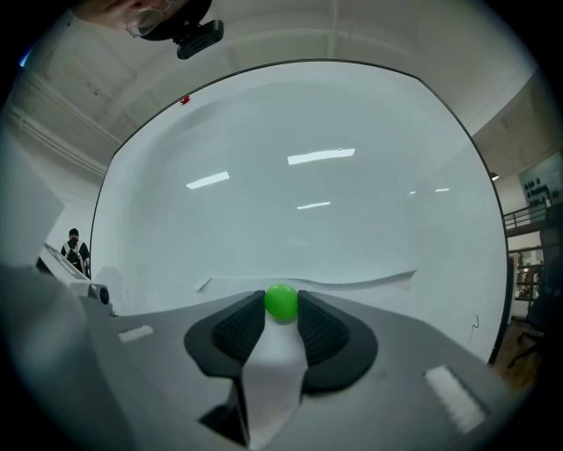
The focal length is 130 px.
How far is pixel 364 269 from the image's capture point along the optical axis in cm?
10.7

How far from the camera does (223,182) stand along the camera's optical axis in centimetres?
14.5

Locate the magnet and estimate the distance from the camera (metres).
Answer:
(281,300), 0.101 metres

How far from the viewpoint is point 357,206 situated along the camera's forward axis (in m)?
0.119

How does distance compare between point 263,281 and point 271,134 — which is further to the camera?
point 271,134

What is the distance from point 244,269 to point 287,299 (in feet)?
0.160

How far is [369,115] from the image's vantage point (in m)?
0.142

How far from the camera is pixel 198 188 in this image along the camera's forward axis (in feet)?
0.492

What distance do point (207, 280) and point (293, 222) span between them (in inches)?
4.29

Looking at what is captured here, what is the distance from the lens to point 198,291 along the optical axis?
0.402 ft

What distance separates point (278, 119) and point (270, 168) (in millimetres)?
86

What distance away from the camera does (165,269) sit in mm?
133

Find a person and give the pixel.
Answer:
(76,249)

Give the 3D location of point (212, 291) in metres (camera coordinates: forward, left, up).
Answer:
(0.121, 0.073, -0.070)

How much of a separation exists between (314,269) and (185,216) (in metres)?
0.161

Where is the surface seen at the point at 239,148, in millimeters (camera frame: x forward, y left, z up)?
(154, 55, 97)

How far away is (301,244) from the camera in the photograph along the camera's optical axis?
11.9cm

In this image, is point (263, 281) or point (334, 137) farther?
point (334, 137)

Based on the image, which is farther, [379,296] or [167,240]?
[167,240]
